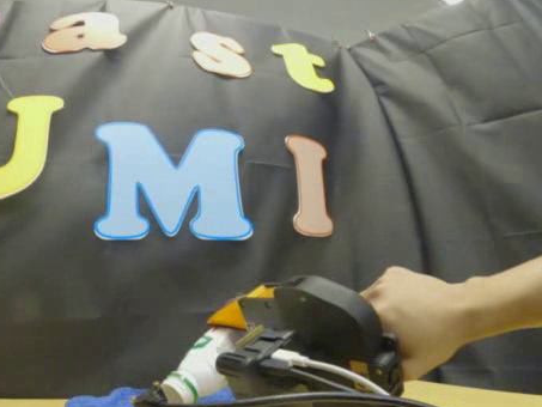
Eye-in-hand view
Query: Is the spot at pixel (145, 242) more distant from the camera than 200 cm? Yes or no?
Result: No.
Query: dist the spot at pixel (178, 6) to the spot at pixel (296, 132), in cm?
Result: 64.8
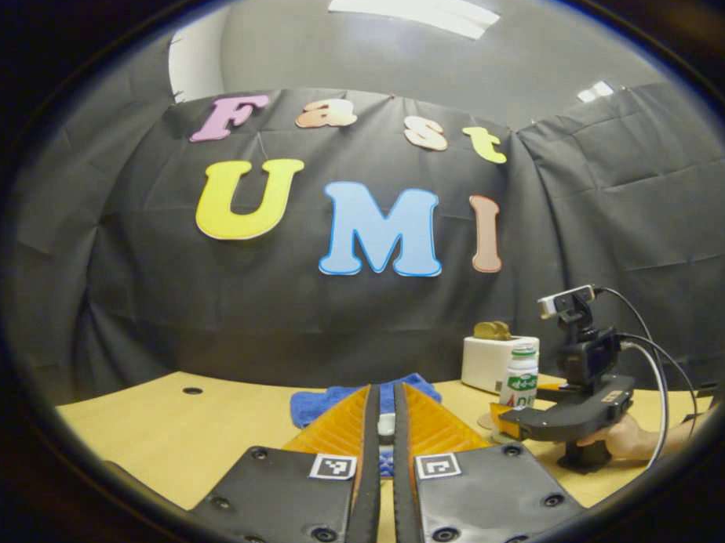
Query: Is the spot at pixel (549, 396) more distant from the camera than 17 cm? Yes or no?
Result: Yes.
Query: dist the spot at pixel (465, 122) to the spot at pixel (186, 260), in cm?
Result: 127.9
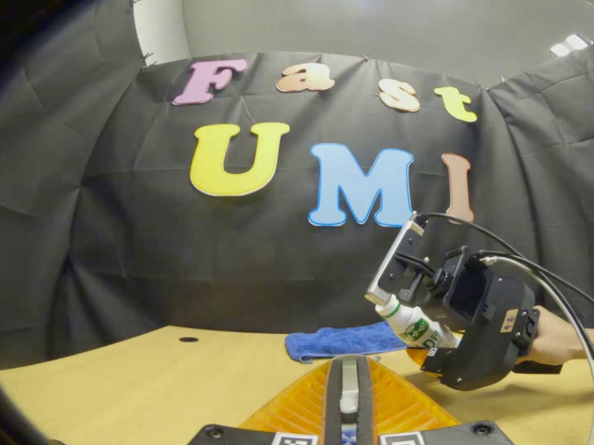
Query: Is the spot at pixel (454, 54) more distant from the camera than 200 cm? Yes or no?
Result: No.
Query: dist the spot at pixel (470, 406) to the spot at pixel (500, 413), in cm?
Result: 5.2
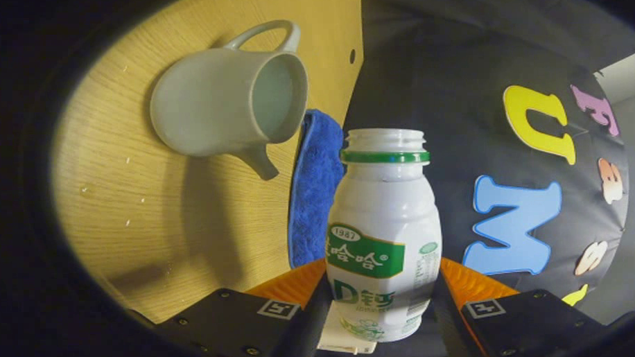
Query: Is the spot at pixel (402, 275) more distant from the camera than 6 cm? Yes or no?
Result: Yes.
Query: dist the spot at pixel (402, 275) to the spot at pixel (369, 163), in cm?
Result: 6.1
